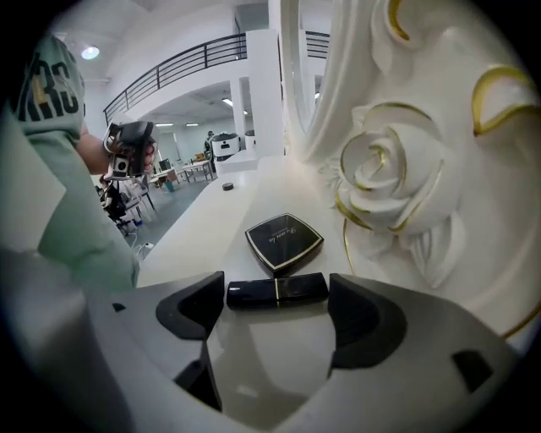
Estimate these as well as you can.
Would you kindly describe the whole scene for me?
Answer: A gripper's jaws are around a glossy black tube with a gold band on a white surface, with a black compact just behind it. An ornate white frame with gold trim stands on the right, and a person in a pale green top holds a device on the left. Behind them is a bright indoor space with tables, chairs and an upper level with a dark railing.
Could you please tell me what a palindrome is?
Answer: A palindrome is a word or phrase that reads the same forwards and backwards, such as "level".
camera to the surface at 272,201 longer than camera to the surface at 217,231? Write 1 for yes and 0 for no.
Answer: 0
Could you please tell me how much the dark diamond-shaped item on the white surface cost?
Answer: I'm sorry, but I can't tell its price from the photo.
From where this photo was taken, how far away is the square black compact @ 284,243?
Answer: ~12.1 cm
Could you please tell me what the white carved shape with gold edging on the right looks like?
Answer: It looks like a decorative rose, with gold trim along its petals.
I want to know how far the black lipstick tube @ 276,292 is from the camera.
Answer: ~9.2 cm
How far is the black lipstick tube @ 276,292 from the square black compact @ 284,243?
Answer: ~4.5 cm
